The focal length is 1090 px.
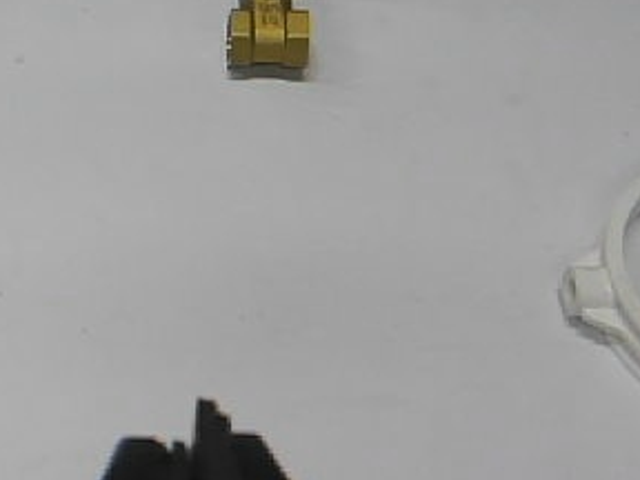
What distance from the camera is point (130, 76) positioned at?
463mm

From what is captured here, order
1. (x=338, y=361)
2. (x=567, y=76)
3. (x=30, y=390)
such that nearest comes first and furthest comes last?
(x=30, y=390)
(x=338, y=361)
(x=567, y=76)

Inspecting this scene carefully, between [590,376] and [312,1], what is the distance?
21.7 centimetres

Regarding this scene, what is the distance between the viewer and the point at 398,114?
471 mm

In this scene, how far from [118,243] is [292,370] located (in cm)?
8.3

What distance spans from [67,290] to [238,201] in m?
0.079

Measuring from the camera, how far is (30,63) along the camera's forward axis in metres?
0.461

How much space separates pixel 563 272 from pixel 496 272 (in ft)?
0.083

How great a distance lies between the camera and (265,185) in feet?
1.428

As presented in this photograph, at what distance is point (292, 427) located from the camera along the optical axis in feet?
1.207

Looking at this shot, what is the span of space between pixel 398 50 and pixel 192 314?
6.83 inches

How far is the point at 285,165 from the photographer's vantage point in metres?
0.444

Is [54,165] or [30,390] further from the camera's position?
[54,165]

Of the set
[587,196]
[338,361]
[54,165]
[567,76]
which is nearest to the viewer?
[338,361]

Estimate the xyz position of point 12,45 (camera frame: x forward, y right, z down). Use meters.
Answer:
(0.466, -0.133, -0.085)

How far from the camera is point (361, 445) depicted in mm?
367

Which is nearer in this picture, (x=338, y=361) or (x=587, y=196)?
(x=338, y=361)

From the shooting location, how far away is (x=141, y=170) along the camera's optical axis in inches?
16.97

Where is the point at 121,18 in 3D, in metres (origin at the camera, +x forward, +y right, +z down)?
(0.486, -0.089, -0.099)

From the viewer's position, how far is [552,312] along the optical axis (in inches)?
16.35

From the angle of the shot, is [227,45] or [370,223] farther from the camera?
[227,45]

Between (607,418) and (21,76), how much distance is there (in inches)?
10.50

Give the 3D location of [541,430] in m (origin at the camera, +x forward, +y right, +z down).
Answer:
(0.382, 0.074, 0.064)
